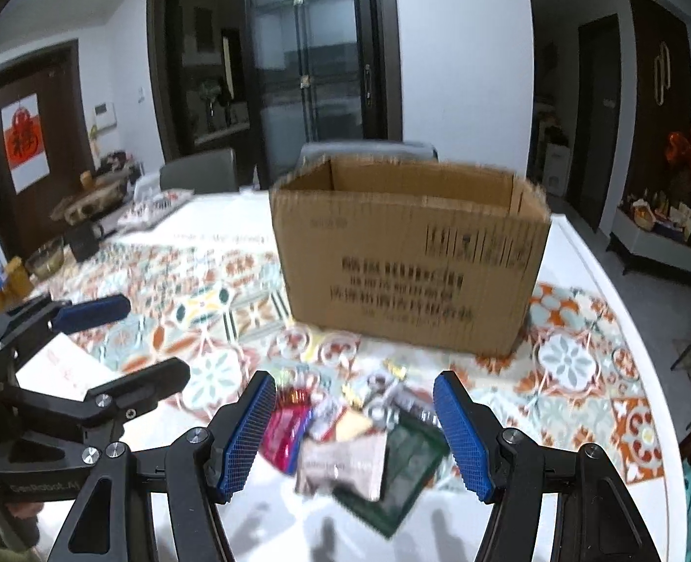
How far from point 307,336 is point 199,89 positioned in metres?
3.08

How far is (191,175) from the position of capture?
2.967 ft

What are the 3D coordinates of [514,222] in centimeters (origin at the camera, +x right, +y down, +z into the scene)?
(11.8, -4.2, 18.6)

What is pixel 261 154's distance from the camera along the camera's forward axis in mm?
1619

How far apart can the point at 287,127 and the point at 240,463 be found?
1.71m

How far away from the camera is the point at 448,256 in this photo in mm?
220

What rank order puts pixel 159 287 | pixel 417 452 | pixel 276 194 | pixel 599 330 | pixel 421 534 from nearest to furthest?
1. pixel 421 534
2. pixel 417 452
3. pixel 276 194
4. pixel 599 330
5. pixel 159 287

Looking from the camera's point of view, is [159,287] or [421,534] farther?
[159,287]

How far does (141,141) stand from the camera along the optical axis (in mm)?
1638

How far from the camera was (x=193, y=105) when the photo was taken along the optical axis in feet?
7.44

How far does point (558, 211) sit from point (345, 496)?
3184 millimetres

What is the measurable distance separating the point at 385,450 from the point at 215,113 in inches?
132.71

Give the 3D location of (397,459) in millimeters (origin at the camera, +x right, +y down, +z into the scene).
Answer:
(37, 130, 190)

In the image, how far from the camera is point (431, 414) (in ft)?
0.70

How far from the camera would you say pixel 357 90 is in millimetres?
1285

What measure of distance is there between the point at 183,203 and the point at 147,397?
84.0 centimetres

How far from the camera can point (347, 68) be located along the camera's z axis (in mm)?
1223

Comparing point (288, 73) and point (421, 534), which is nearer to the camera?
point (421, 534)

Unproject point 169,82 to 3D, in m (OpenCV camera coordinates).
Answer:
(-1.185, -1.339, 1.442)

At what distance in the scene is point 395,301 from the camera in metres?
0.27

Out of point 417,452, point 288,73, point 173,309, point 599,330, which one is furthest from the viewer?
point 288,73

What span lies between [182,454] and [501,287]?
0.23m

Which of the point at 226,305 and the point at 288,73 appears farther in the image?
the point at 288,73
